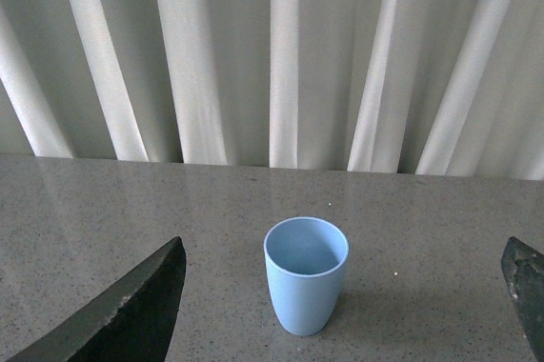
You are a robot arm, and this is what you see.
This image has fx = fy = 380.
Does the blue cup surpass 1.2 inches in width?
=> Yes
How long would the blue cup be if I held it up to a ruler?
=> The longest measurement of the blue cup is around 4.5 inches.
